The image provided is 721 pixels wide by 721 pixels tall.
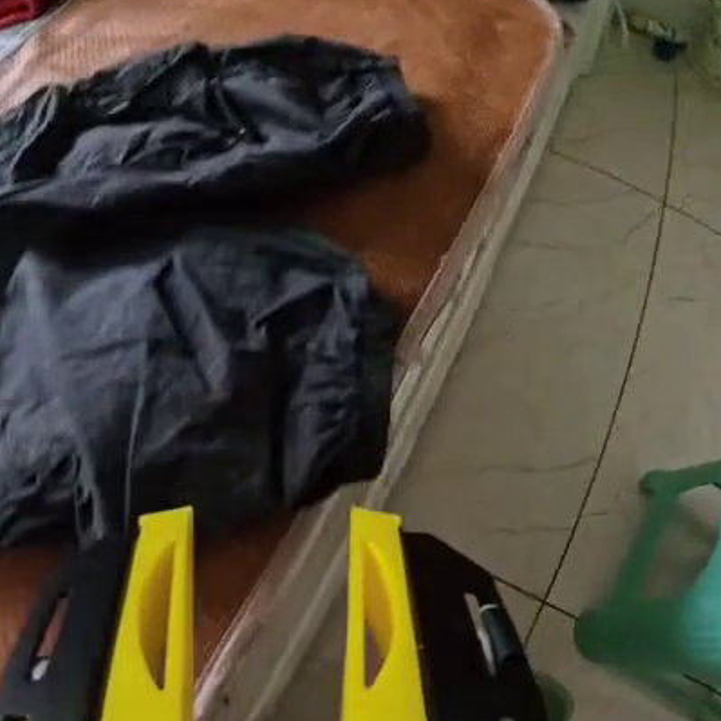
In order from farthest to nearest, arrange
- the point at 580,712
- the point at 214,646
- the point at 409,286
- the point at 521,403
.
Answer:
the point at 521,403
the point at 580,712
the point at 409,286
the point at 214,646

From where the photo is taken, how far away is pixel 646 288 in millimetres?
1036

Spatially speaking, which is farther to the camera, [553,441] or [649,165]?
[649,165]

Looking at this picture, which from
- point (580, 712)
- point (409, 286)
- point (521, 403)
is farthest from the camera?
point (521, 403)

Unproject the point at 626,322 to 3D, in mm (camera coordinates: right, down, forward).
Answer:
(545, -104, 996)

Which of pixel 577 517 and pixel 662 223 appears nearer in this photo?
pixel 577 517

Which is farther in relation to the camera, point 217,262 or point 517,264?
point 517,264

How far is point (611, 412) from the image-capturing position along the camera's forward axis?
35.63 inches

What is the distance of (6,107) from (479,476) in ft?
2.953

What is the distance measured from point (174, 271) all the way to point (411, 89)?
0.987ft

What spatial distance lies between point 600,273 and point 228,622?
3.456 feet

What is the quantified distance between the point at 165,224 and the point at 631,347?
922 mm

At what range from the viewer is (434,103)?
0.453m

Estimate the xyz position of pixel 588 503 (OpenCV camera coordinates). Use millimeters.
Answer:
(409, 228, 826)

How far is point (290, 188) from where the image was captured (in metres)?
0.384

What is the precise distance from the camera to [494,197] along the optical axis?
16.32 inches

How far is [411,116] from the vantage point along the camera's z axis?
40.7cm

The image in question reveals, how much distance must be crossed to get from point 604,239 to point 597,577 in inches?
28.68

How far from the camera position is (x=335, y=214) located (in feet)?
1.246

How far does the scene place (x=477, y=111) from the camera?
1.483ft

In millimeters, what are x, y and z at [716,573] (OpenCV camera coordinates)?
(440, 218, 492)

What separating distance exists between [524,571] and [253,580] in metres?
0.650

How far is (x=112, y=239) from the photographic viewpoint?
34.4cm
